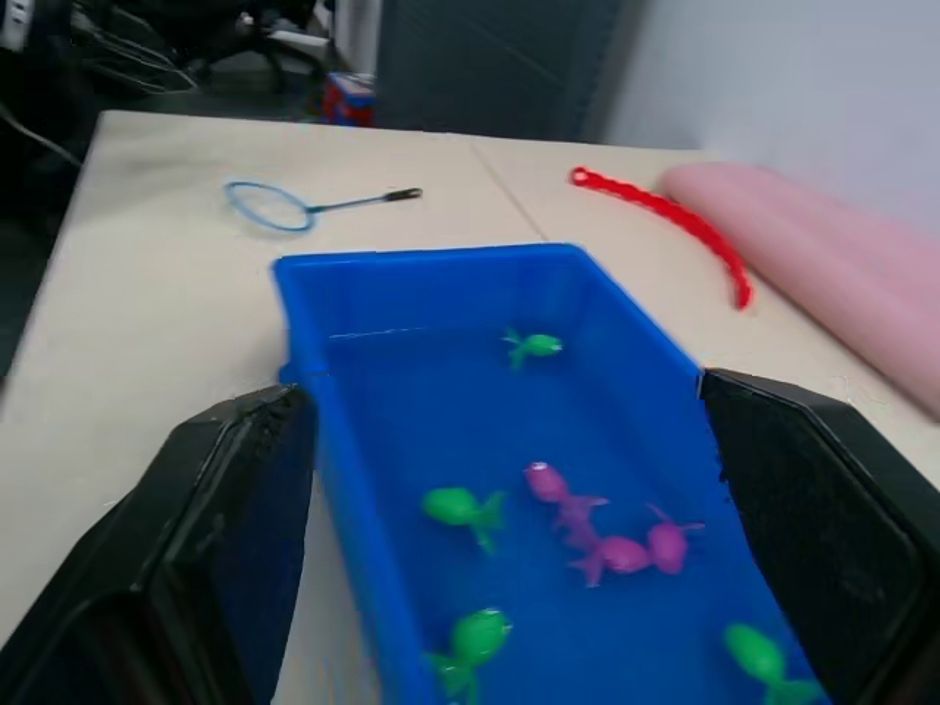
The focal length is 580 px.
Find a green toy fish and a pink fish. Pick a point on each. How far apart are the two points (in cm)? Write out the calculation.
Green toy fish: at (539, 345), depth ≈ 36.6 cm
Pink fish: at (667, 542), depth ≈ 25.8 cm
Gap across the image ≈ 10.0 cm
Depth gap = 36.6 − 25.8 = 10.8 cm
Straight-line distance = √(gap across the image² + depth gap²) = √(10.0² + 10.8²) = 14.7 cm
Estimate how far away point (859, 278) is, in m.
0.502
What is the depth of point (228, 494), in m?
0.064
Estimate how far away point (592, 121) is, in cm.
104.1
